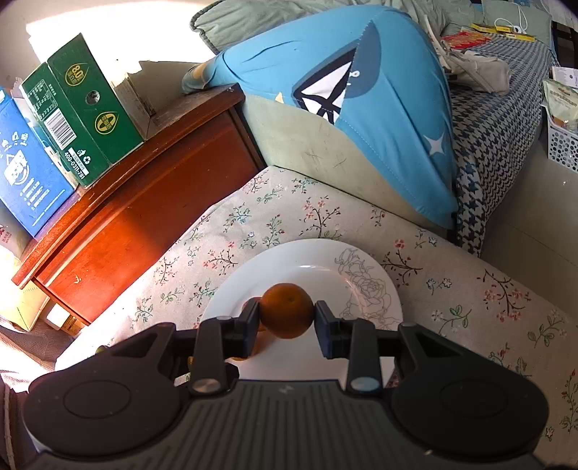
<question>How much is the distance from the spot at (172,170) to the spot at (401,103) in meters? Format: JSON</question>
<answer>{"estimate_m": 0.333}</answer>
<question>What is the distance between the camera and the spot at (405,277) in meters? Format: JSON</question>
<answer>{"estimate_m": 0.229}</answer>
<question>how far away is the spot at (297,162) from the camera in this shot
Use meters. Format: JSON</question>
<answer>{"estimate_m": 0.385}</answer>
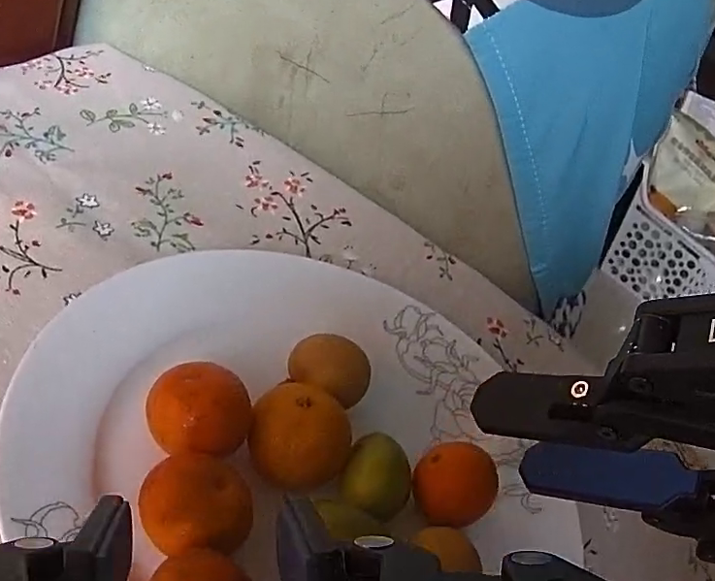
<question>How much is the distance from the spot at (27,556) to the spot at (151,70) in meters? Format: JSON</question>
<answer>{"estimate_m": 0.348}</answer>
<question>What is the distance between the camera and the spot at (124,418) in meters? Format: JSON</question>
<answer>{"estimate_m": 0.220}</answer>
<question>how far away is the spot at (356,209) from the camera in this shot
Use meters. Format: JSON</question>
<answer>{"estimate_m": 0.356}</answer>
